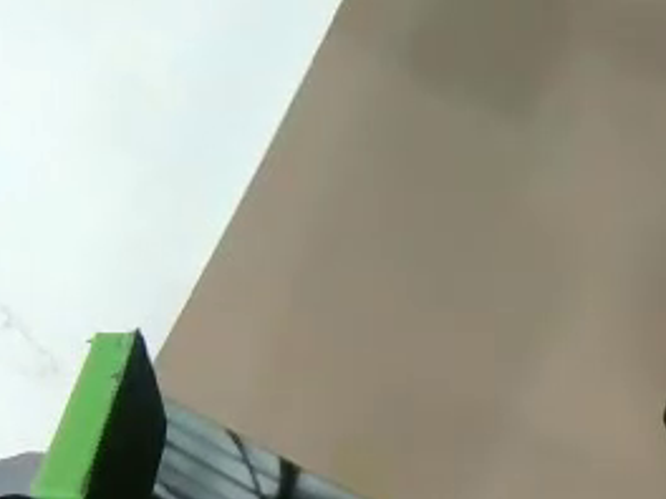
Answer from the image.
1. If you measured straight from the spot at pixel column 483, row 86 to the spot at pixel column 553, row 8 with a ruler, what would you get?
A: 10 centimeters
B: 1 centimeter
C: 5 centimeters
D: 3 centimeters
C: 5 centimeters
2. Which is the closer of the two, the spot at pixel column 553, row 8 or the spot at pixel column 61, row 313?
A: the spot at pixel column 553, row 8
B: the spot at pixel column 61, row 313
B: the spot at pixel column 61, row 313
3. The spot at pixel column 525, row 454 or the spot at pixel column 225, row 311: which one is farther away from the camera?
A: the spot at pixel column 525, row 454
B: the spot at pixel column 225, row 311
B: the spot at pixel column 225, row 311
